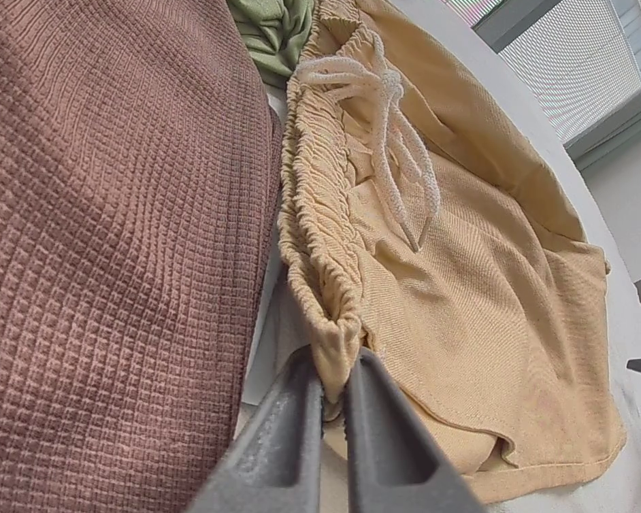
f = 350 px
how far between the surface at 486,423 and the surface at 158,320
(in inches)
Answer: 5.2 inches
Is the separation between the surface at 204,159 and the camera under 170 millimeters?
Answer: Yes
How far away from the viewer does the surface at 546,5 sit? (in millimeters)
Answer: 974 millimeters
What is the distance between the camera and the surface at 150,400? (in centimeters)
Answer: 6.7 centimeters
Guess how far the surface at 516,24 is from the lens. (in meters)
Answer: 1.066 meters
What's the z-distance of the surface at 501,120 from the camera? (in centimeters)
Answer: 22.1 centimeters
